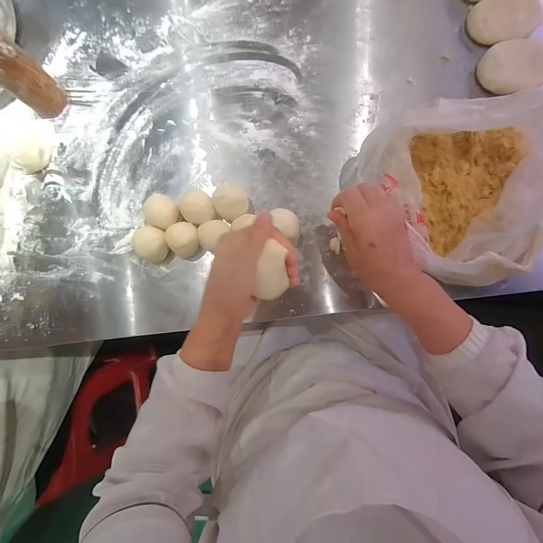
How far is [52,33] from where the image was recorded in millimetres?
512

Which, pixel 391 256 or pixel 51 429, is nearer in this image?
pixel 391 256

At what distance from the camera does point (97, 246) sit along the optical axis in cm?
46.1

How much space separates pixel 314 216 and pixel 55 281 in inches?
17.62

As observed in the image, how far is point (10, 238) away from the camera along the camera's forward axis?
1.552 ft

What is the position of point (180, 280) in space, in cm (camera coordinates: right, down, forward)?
(-14.9, 1.5, 45.3)

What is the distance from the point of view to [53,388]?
69.1 centimetres

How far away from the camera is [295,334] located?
544 millimetres

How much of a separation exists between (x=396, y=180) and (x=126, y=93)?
47.5 cm

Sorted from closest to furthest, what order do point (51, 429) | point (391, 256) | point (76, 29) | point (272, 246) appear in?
point (272, 246) < point (391, 256) < point (76, 29) < point (51, 429)

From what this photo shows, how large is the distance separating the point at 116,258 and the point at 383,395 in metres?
0.459

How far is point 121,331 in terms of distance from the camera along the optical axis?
0.442 metres

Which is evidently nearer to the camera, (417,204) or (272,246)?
(272,246)

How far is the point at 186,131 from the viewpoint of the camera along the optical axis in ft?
1.517

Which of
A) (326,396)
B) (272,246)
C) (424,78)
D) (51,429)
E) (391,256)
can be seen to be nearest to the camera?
(272,246)

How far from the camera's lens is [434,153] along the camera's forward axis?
0.416 meters

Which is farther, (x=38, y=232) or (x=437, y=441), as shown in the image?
(x=38, y=232)

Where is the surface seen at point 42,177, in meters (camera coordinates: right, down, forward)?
(-0.398, -0.163, 0.478)

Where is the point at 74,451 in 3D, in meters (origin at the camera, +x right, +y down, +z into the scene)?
(-0.588, 0.538, 0.819)

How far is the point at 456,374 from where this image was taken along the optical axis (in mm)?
294

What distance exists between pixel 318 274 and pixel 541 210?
0.294 metres

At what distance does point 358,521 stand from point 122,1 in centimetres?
79.0

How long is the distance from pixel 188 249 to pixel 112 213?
164 millimetres
